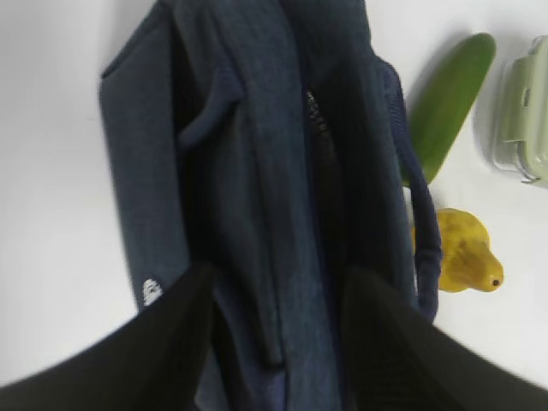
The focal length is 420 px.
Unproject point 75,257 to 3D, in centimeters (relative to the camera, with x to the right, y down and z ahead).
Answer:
(-14.4, 4.8, 30.9)

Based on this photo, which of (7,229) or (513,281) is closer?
(7,229)

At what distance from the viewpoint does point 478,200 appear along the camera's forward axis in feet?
1.423

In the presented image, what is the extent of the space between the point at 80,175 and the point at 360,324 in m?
0.270

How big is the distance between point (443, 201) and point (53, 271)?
0.348m

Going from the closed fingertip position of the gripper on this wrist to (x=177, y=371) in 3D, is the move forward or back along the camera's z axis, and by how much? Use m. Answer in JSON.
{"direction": "back", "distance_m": 0.038}

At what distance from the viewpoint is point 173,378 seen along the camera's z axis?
7.8 centimetres

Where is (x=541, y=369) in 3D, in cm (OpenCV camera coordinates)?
(28.9, 19.2, 45.7)

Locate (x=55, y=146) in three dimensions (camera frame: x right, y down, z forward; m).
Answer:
(-0.157, -0.032, 0.306)

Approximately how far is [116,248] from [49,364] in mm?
90

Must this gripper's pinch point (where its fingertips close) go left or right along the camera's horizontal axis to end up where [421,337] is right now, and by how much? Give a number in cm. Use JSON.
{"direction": "right", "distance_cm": 2.6}

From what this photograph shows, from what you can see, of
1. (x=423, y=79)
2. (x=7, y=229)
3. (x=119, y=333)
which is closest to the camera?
(x=119, y=333)

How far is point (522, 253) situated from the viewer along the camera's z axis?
0.454 m

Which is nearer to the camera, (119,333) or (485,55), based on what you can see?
(119,333)

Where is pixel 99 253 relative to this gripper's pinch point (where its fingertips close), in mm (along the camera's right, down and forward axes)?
(-132, 14, 194)

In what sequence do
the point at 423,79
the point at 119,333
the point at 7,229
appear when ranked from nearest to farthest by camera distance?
the point at 119,333 < the point at 7,229 < the point at 423,79

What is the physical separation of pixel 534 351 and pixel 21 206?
508mm

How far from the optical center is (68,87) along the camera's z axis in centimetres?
31.0

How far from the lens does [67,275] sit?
306 millimetres

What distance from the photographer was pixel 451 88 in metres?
0.386

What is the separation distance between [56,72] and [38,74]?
0.012 m

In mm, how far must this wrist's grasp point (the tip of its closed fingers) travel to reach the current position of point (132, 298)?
233

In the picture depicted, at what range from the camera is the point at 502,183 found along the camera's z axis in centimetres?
44.4

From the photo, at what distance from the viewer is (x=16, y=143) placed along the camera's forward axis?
297mm

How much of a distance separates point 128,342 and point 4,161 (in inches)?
10.81

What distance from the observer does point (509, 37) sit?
44.6cm

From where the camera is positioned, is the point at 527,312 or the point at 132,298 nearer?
the point at 132,298
